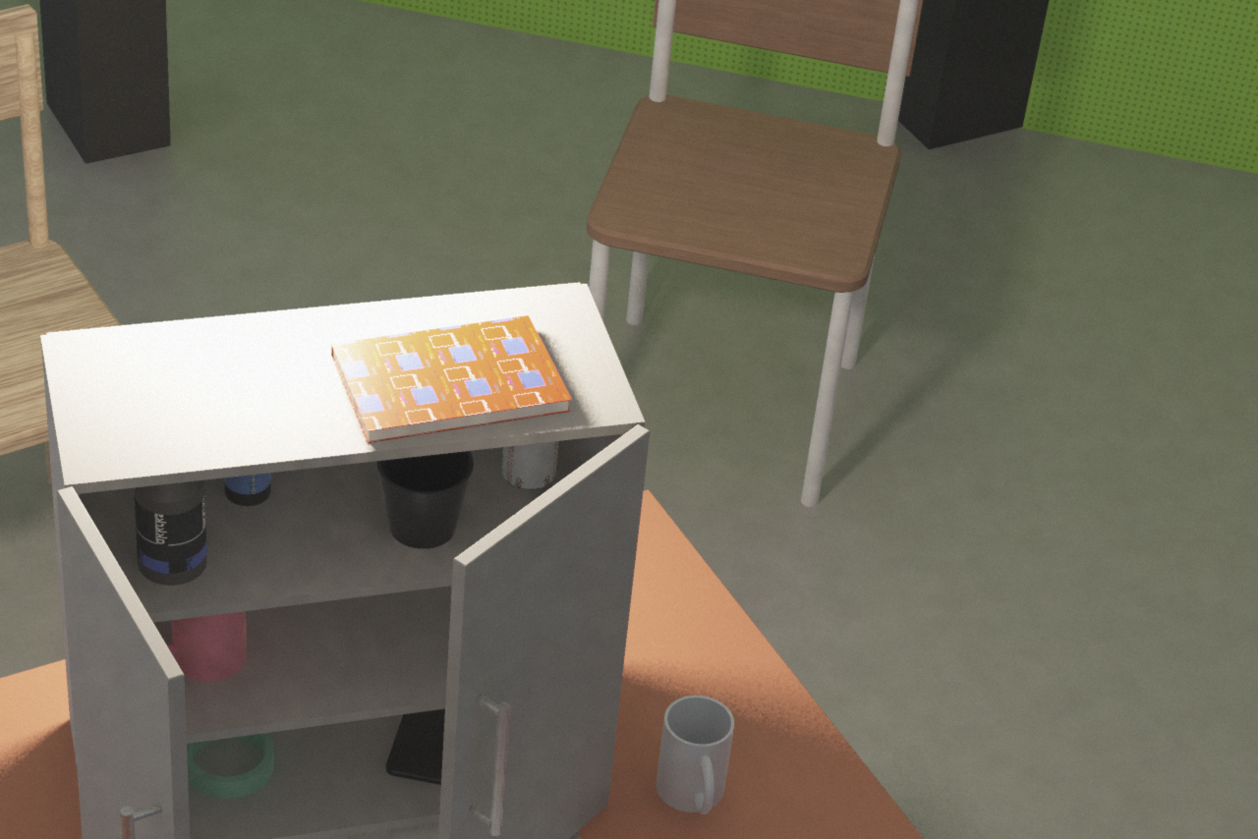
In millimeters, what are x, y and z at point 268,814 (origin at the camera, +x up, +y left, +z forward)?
(-398, 362, 2639)

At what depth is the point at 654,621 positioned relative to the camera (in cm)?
292.1

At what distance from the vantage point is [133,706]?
2216mm

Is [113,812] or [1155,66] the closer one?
[113,812]

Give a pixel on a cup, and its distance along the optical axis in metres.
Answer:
(425, 496), 2.419 metres

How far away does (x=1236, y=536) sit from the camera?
4.276 m

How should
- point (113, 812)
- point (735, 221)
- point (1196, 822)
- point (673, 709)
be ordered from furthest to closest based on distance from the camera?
point (735, 221) → point (1196, 822) → point (673, 709) → point (113, 812)

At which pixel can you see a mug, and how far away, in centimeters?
(694, 754), 265.1 centimeters

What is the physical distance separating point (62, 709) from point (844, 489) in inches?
71.60

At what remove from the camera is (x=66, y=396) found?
2.352 m

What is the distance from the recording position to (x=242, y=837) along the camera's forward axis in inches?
102.90

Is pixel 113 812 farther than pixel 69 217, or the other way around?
pixel 69 217

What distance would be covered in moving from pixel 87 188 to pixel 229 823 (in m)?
2.369

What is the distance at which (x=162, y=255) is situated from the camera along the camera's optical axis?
182.22 inches

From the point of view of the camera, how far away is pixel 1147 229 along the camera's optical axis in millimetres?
4947

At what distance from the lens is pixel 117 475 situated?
7.467 feet

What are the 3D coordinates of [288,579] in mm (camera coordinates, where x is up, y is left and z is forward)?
(-148, 315, 2431)

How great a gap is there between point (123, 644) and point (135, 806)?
191 millimetres

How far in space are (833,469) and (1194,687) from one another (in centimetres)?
69.9
